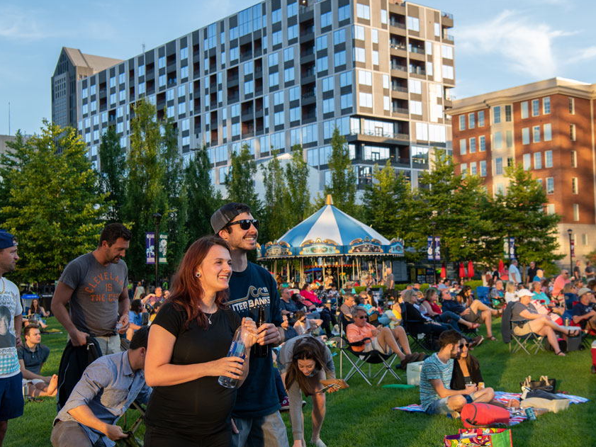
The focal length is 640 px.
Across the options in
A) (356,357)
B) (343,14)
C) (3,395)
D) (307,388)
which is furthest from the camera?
(343,14)

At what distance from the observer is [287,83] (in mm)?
72862

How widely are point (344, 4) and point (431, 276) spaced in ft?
124

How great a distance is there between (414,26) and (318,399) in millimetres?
71005

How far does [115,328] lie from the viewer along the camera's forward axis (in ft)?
19.0

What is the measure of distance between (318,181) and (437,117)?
23.7 metres

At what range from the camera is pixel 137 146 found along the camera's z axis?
120 feet

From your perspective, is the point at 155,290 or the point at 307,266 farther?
the point at 307,266

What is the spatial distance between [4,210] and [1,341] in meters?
27.7

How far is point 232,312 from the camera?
3327 mm

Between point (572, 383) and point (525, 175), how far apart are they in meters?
41.3

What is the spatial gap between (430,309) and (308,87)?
58.9 m

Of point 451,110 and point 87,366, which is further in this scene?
point 451,110

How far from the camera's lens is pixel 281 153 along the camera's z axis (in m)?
73.1

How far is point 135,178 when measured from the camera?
36.5m

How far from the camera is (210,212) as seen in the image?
44.0 meters

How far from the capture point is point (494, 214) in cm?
4733

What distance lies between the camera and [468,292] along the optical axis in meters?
18.0

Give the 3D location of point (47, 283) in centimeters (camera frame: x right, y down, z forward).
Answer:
(-1469, 352, 3857)

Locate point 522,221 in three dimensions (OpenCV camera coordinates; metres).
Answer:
(16.71, -0.16, 46.93)

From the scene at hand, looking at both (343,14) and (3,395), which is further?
(343,14)

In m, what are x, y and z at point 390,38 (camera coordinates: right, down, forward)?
(10.13, -20.28, 70.34)

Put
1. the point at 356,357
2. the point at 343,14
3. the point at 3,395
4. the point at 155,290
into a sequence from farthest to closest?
the point at 343,14 → the point at 155,290 → the point at 356,357 → the point at 3,395
